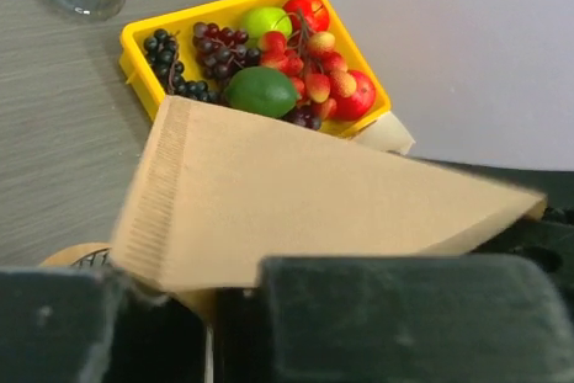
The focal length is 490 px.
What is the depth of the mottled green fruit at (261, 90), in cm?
58.8
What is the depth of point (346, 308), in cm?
3.3
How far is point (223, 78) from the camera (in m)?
0.633
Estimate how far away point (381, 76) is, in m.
0.821
